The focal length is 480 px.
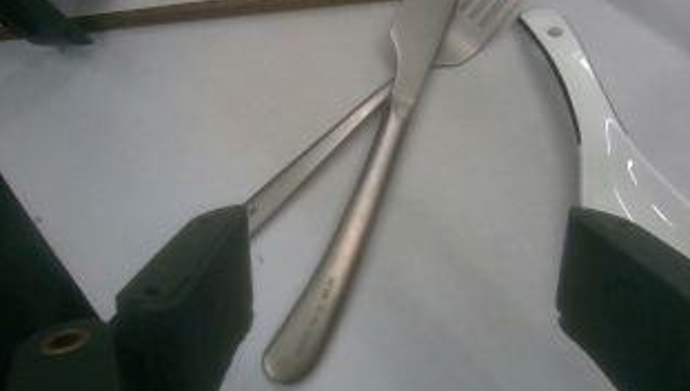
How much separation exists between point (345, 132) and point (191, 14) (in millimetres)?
91

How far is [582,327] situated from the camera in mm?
89

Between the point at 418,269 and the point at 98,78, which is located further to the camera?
the point at 98,78

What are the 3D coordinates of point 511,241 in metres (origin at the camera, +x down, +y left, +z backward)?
(0.017, -0.062, -0.176)

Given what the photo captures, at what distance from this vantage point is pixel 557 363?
0.16 metres

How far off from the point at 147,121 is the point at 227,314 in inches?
5.63

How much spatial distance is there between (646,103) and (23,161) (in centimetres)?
25.5

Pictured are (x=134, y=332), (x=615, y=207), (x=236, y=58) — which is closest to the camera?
(x=134, y=332)

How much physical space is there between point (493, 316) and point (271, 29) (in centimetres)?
15.0

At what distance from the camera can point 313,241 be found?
0.595 feet

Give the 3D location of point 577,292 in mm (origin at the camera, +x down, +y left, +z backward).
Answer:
(18, -44, -90)

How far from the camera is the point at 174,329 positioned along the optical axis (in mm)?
66

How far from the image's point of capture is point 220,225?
89mm

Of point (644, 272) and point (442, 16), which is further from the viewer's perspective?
point (442, 16)

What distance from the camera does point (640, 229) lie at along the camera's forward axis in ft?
0.28

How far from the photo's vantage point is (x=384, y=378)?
16.4cm

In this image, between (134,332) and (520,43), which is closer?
(134,332)

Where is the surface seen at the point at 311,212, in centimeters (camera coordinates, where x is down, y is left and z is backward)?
(0.6, 1.2, -18.5)

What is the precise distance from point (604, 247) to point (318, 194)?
11.9cm

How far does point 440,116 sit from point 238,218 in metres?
0.12

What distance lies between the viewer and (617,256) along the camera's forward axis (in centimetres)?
7.9

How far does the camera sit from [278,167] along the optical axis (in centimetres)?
19.2

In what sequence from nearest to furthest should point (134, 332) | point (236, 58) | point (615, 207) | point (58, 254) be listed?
1. point (134, 332)
2. point (615, 207)
3. point (58, 254)
4. point (236, 58)
